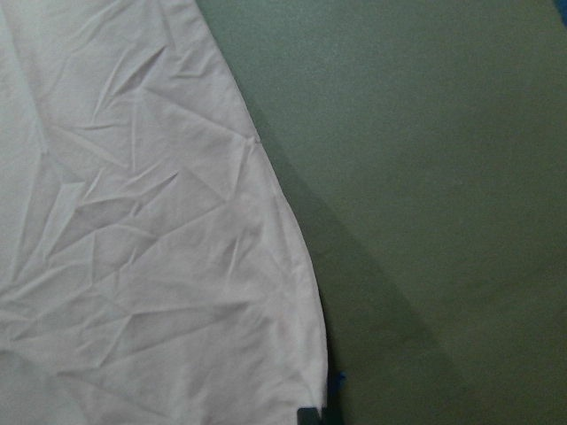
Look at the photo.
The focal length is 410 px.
Q1. Is the distance from the camera to the spot at pixel x=12, y=153 smaller than the distance from the camera to the spot at pixel x=314, y=354?
A1. No

Q2. Determine whether the spot at pixel x=429, y=25 is located at a distance greater than 10 centimeters from the camera.
A2. Yes

Q3. Depth to the spot at pixel x=95, y=102, please.
A3. Around 23.7 centimeters

Q4. Between the spot at pixel x=418, y=322 and the spot at pixel x=45, y=285, what's closest to the camera?
A4. The spot at pixel x=418, y=322

Q5. Find the distance between the spot at pixel x=41, y=189 and the camera.
A5. Around 23.5 centimeters

Q6. how far away is the spot at pixel x=45, y=285 from the spot at pixel x=95, y=102
A6. Around 10.7 centimeters

